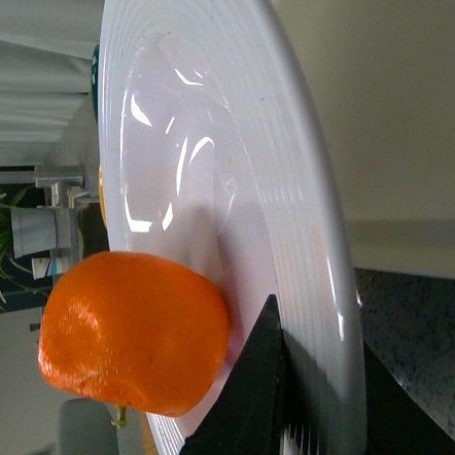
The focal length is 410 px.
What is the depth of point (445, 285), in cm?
16.1
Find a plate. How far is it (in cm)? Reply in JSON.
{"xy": [218, 186], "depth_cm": 15.4}
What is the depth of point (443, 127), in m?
0.150
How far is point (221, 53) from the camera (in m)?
0.081
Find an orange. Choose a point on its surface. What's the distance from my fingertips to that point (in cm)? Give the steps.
Where the fingertips would meet: pixel (284, 305), depth ~ 10.0 cm
Orange: pixel (134, 336), depth ~ 13.1 cm
Forward = object depth - fingertip depth = 13.1 - 10.0 = 3.1 cm
Right of the fingertips ~ -4.6 cm
Down from the fingertips ~ 1.7 cm
Straight-line distance = sqrt(forward**2 + right**2 + down**2) = sqrt(3.1**2 + (-4.6)**2 + 1.7**2) = 5.8 cm
